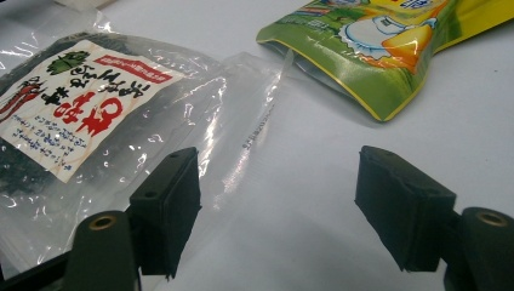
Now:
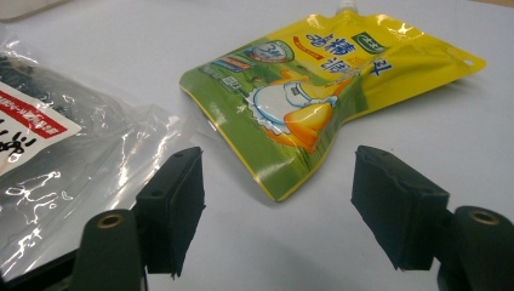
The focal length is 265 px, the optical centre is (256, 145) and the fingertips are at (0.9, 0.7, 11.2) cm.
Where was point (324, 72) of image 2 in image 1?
[405, 9]
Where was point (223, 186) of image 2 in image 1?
[321, 116]
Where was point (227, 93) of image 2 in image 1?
[316, 33]
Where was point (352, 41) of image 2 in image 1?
out of view
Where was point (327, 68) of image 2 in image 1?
[408, 6]
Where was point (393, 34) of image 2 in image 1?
out of view
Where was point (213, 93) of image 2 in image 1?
[302, 35]
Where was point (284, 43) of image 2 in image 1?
out of view
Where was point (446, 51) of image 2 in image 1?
out of view
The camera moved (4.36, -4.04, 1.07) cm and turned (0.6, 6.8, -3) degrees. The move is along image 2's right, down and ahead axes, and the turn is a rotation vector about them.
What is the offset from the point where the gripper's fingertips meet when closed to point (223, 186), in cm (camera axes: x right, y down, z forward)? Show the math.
In image 1: (321, 116)
Lens distortion: small
Corrected for the turn = (321, 116) rotated by (-0.6, -6.8, 3) degrees = (290, 122)
Disparity in x = 290 - 223 = 67 px
Pixels from centre = 290 - 256 = 34 px
Depth = (focal length × move right - pixels from centre × move ahead) / disparity = (265 × 4.36 - 34 × 1.07) / 67 = (1155.4 - 36.38) / 67 = 1119.02 / 67 = 16.7 cm
Right of the camera = (x - centre x) × depth / focal length = (223 - 256) × 16.7 / 265 = -2.1 cm
Down from the camera = (y - centre y) × depth / focal length = (186 - 145) × 16.7 / 265 = 2.6 cm
From the fingertips = (right, down, depth) - fingertips = (-2.1, 2.6, 16.7) - (0.9, 0.7, 11.2) = (-3.0, 1.9, 5.5) cm
Would closing now pinch that exact spot? no
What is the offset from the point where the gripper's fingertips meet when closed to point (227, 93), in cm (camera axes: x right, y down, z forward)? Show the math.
In image 1: (316, 33)
Lens distortion: small
Corrected for the turn = (316, 33) rotated by (-0.6, -6.8, 3) degrees = (289, 41)
Disparity in x = 289 - 227 = 62 px
Pixels from centre = 289 - 256 = 33 px
Depth = (focal length × move right - pixels from centre × move ahead) / disparity = (265 × 4.36 - 33 × 1.07) / 62 = (1155.4 - 35.31) / 62 = 1120.09 / 62 = 18.1 cm
Right of the camera = (x - centre x) × depth / focal length = (227 - 256) × 18.1 / 265 = -2.0 cm
Down from the camera = (y - centre y) × depth / focal length = (93 - 145) × 18.1 / 265 = -3.6 cm
From the fingertips = (right, down, depth) - fingertips = (-2.0, -3.6, 18.1) - (0.9, 0.7, 11.2) = (-2.9, -4.3, 6.9) cm
Would closing now pinch that exact spot? no
